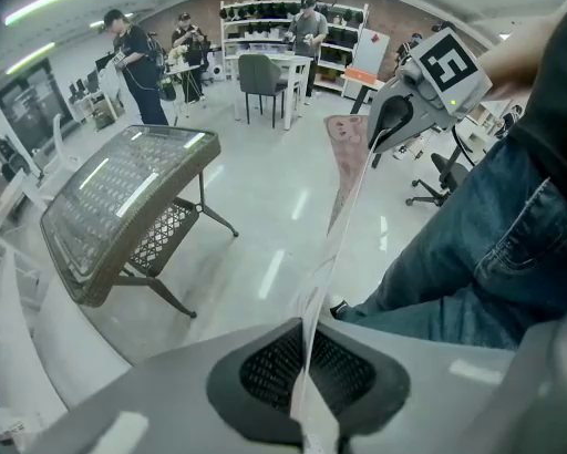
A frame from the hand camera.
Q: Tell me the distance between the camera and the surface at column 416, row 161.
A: Approx. 1.68 m.
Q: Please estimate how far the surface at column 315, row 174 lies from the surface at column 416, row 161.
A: Approx. 1.50 m.
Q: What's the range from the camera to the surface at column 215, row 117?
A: Approx. 1.95 m.
